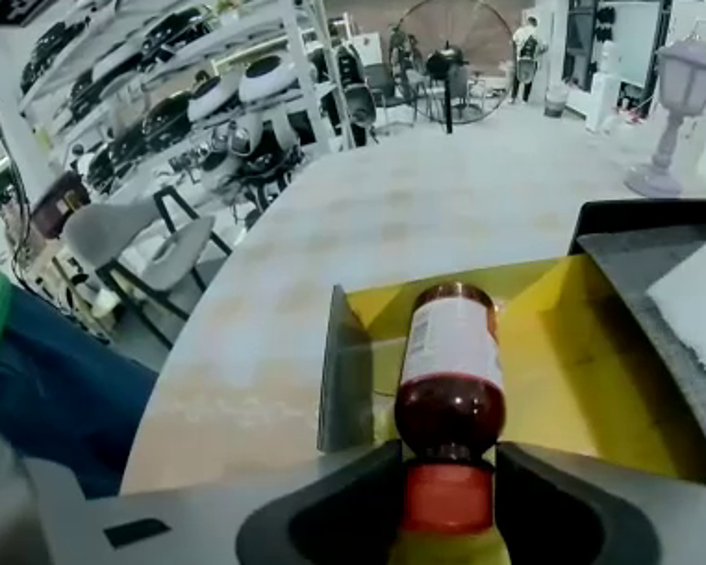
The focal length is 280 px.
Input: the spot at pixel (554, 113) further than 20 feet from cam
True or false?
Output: False
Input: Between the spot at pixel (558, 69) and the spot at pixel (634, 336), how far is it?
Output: 21.8 feet
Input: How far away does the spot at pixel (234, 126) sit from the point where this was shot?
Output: 4.0 feet
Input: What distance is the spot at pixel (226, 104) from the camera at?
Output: 4.1 feet
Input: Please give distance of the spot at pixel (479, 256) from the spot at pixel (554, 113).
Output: 18.4 feet
